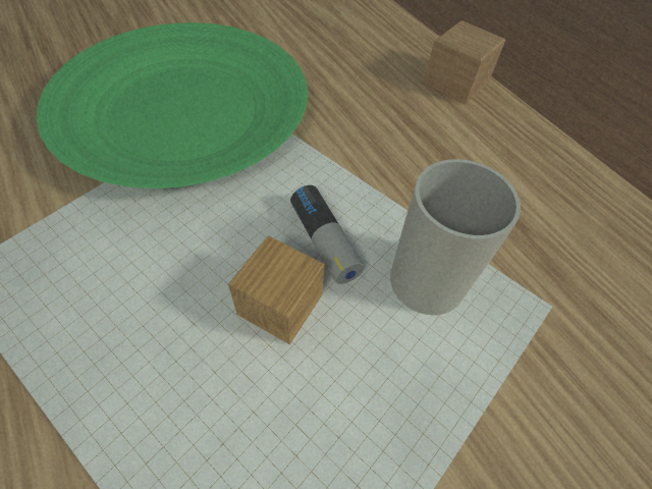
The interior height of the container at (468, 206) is 8.1 cm.
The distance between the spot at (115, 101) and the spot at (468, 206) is 29.8 cm.
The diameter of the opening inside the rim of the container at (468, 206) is 4.7 cm.
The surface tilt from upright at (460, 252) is 1 degree.
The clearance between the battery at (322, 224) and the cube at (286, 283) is 0.9 cm.
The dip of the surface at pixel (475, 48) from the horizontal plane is 0 degrees.
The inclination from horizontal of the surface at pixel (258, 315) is 90 degrees.
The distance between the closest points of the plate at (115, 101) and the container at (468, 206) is 11.3 cm.
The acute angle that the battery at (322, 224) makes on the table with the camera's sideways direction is 64 degrees.
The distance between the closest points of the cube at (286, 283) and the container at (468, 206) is 4.4 cm.
